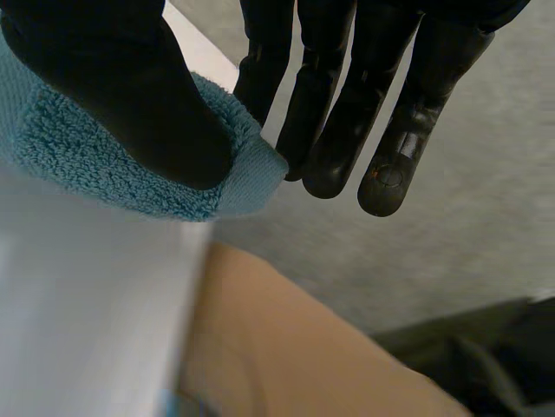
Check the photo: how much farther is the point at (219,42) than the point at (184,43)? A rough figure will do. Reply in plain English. About 9 centimeters further away.
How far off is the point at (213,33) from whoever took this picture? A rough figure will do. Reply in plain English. Approximately 57 centimeters.
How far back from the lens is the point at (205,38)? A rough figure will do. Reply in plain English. Around 55 centimeters.
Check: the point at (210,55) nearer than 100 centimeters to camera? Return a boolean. True
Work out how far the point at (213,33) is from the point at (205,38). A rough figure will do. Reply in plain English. Looks like 3 centimeters.
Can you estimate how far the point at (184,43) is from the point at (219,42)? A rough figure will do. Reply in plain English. The distance is about 11 centimeters.
